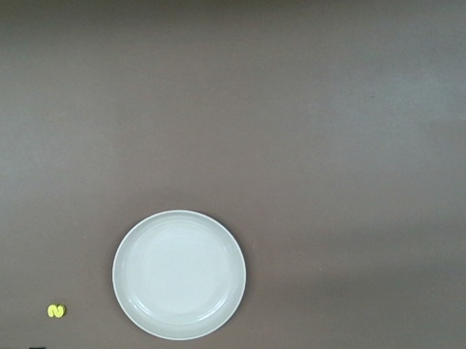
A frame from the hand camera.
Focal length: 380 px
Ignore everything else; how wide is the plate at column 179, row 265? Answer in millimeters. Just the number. 198
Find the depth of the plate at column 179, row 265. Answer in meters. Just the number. 0.575
